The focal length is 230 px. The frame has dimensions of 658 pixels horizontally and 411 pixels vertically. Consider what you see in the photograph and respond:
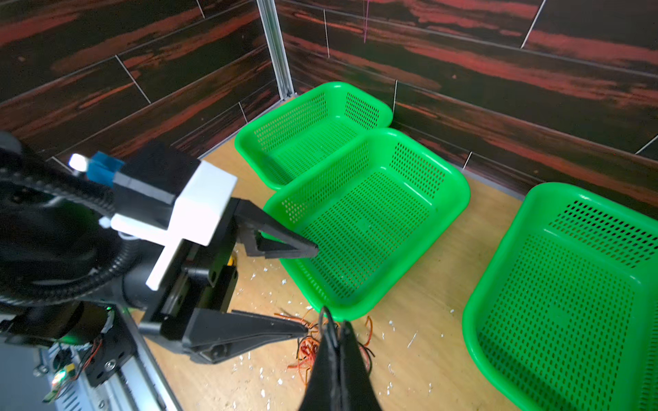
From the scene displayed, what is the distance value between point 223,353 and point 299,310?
0.922 ft

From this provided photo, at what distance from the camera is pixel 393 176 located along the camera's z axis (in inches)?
23.00

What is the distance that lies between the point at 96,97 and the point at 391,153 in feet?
2.303

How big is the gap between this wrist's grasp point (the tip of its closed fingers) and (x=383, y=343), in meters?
0.356

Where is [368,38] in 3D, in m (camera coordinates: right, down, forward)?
(0.088, -0.379, 0.566)

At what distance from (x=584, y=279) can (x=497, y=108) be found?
1.114ft

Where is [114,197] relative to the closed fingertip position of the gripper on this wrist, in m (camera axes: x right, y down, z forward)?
(-0.120, -0.054, 0.030)

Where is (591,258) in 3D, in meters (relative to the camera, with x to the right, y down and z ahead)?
(0.489, 0.097, 0.434)

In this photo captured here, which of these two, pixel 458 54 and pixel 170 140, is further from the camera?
pixel 170 140

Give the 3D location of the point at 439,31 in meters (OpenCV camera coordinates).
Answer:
(0.212, -0.320, 0.457)

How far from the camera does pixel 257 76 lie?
814mm

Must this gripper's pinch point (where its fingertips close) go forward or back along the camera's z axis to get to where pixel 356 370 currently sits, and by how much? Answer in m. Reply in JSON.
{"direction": "back", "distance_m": 0.025}

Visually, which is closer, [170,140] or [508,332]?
[508,332]

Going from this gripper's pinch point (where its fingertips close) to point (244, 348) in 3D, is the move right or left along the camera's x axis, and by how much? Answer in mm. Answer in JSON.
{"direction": "left", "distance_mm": 68}

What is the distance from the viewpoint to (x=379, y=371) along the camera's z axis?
373mm

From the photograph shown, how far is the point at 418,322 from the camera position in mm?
407

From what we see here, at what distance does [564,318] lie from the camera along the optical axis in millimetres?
386

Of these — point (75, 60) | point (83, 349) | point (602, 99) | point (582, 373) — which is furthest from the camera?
point (75, 60)

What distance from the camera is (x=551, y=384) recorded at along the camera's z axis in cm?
34.1

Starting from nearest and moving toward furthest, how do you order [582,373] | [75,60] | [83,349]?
[582,373]
[83,349]
[75,60]

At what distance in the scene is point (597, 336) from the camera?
0.369 metres

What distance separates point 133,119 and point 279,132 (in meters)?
0.375

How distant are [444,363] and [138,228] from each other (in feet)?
1.446

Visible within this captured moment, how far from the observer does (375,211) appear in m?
0.535

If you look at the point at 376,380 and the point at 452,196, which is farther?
the point at 452,196

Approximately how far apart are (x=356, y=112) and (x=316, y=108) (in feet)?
0.416

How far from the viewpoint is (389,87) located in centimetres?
61.2
